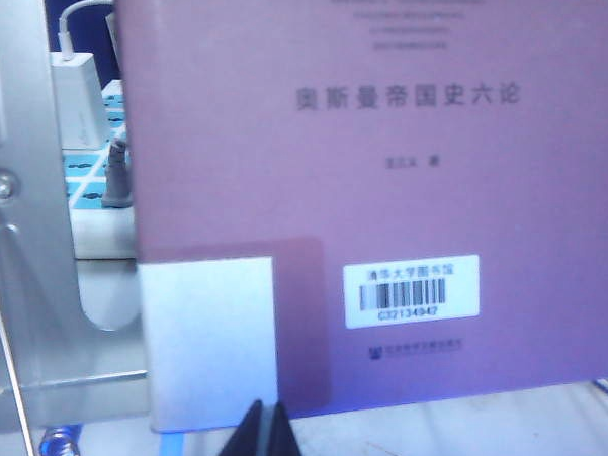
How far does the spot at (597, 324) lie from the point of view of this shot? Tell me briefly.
The camera is 0.126 metres from the spot at (597, 324).
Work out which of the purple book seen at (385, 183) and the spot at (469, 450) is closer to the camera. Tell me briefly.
The purple book seen at (385, 183), by the look of it.
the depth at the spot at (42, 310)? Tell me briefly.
It's roughly 0.153 metres from the lens.
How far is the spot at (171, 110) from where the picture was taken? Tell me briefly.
About 0.100 metres from the camera.
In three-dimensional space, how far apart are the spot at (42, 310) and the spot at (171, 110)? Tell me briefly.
Straight line: 0.094 metres.
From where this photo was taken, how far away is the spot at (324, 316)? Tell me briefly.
0.113 metres, roughly.
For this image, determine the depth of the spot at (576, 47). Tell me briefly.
Close to 0.111 metres.
